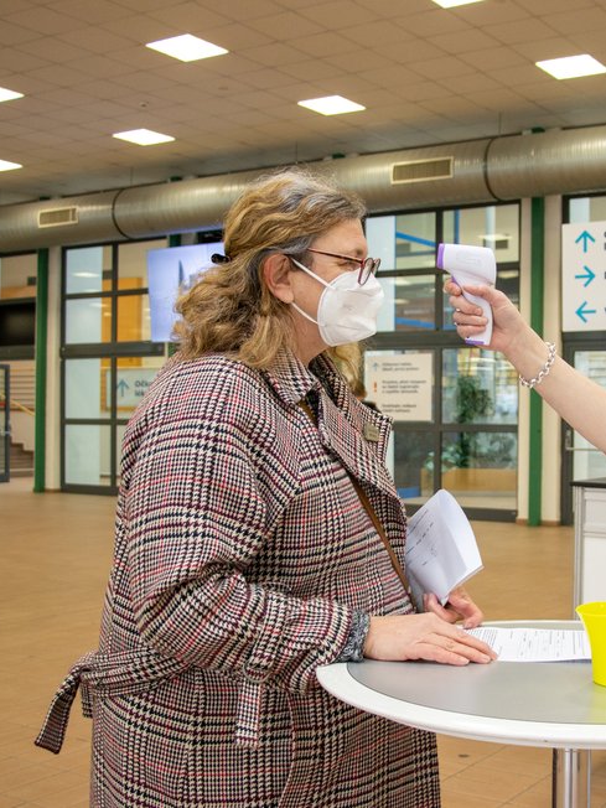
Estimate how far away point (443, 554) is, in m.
1.604
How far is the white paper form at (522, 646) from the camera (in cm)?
147.5
